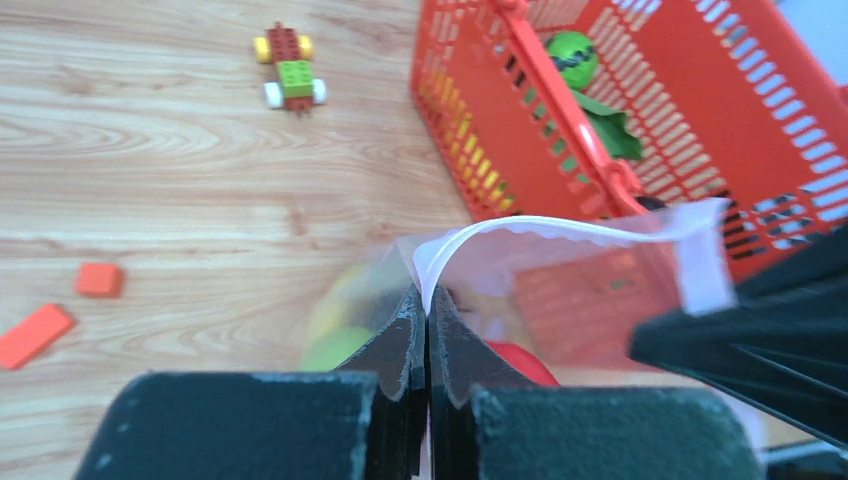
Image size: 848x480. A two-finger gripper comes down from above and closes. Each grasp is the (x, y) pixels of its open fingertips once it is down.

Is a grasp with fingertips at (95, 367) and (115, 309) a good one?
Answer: No

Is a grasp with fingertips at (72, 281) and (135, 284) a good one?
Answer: Yes

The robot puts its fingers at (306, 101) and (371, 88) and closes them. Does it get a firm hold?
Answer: No

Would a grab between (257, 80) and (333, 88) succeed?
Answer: Yes

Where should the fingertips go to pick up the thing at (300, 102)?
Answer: [[260, 97], [329, 88]]

